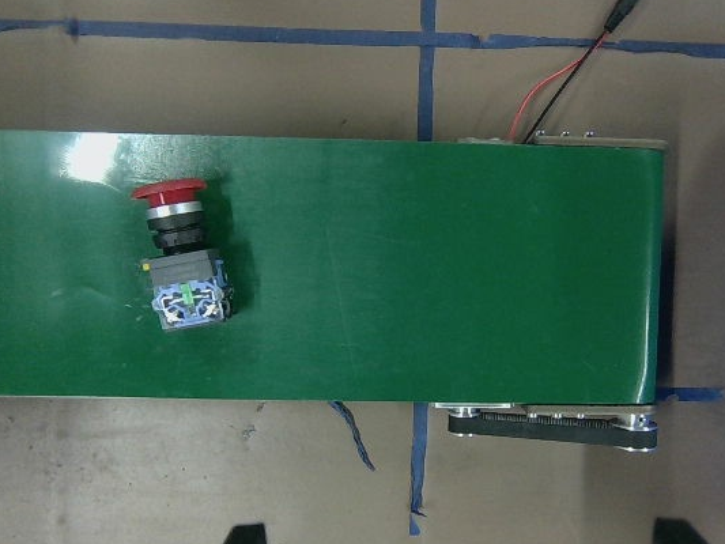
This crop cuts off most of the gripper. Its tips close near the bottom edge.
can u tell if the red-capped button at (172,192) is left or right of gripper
left
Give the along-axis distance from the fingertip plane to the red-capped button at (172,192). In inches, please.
7.5 inches
